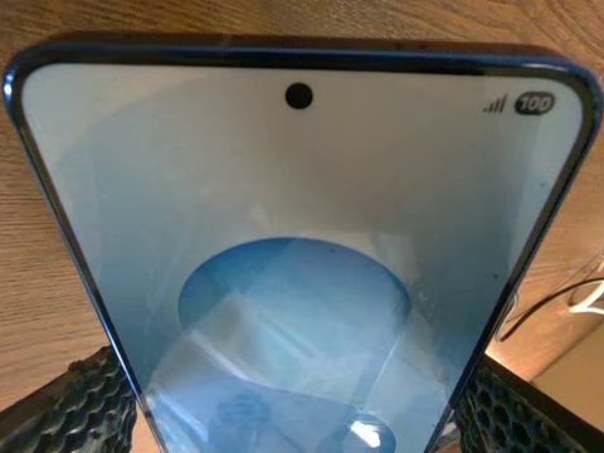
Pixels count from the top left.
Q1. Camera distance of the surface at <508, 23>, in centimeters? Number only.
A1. 15.4

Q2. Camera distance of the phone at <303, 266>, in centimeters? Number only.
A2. 6.9

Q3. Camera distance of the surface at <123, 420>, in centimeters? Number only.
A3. 8.9

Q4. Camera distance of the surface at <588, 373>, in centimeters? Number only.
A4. 77.5

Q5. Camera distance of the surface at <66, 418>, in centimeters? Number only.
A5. 7.1

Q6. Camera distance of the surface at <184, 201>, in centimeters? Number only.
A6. 6.3

